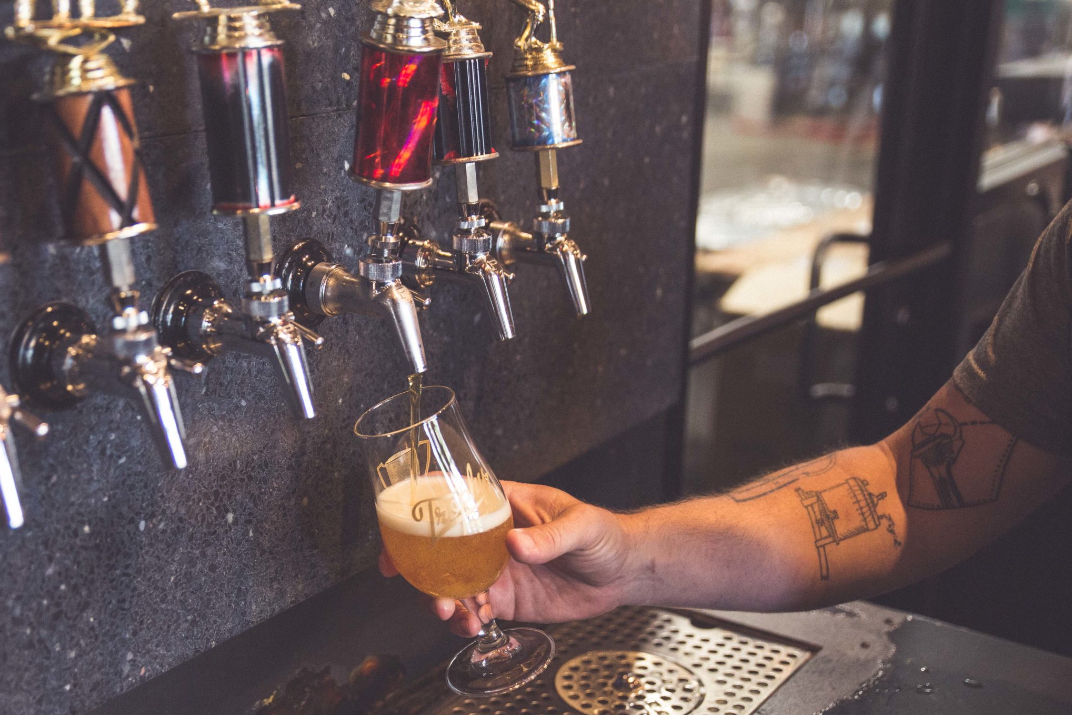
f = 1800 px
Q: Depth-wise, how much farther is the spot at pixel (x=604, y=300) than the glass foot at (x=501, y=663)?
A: 22.4cm
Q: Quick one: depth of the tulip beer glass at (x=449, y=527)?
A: 97.4cm
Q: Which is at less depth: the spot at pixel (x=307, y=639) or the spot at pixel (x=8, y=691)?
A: the spot at pixel (x=8, y=691)
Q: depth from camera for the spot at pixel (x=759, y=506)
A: 116.3cm
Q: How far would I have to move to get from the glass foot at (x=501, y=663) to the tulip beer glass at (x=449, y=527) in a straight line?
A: 11.9cm
